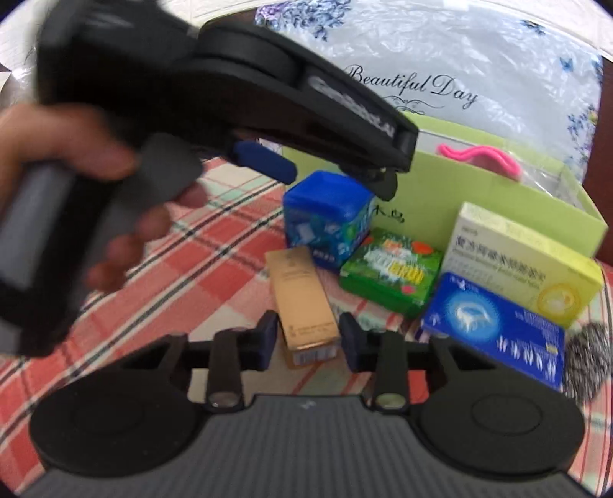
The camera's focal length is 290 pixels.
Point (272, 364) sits 15.7cm from the camera.
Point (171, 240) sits 25.5cm from the camera.
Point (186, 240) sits 25.4cm from the camera.
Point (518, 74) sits 20.2cm from the camera.
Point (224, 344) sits 8.3cm from the camera.
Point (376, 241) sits 21.6cm from the camera.
